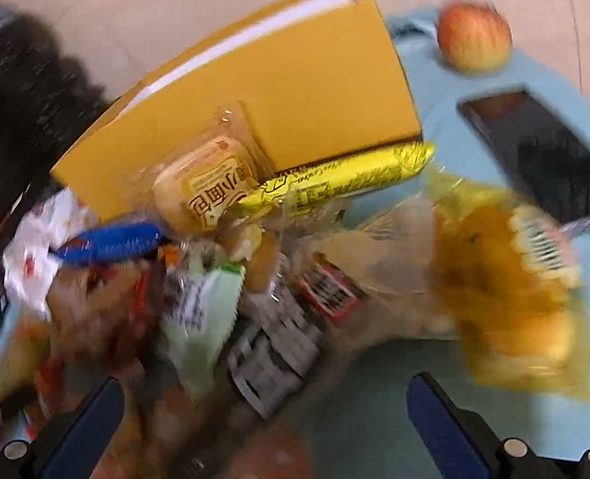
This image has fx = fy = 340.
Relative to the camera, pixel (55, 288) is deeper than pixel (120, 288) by 3.3 centimeters.
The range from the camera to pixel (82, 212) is 40.6 centimeters.
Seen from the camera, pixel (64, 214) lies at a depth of 38.4 centimeters.
